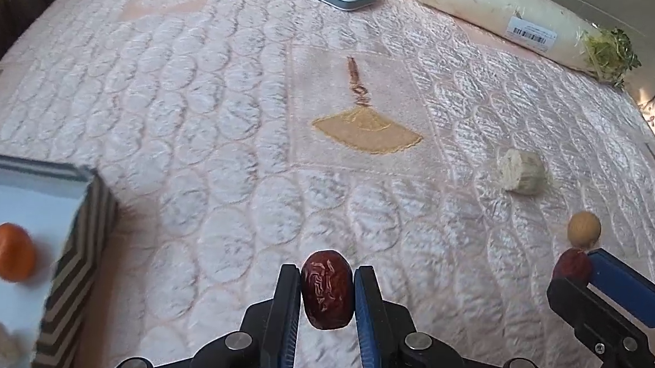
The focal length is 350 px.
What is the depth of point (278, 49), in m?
0.270
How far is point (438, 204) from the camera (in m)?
0.206
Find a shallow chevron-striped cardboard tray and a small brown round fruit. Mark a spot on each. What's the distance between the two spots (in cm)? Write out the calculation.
Shallow chevron-striped cardboard tray: pixel (94, 220), depth ~ 15.1 cm
Small brown round fruit: pixel (327, 285), depth ~ 11.4 cm
Gap across the image ~ 12.2 cm
Depth gap = 15.1 - 11.4 = 3.7 cm
Total distance = sqrt(gap across the image**2 + depth gap**2) = sqrt(12.2**2 + 3.7**2) = 12.7 cm
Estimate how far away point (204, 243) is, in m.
0.175
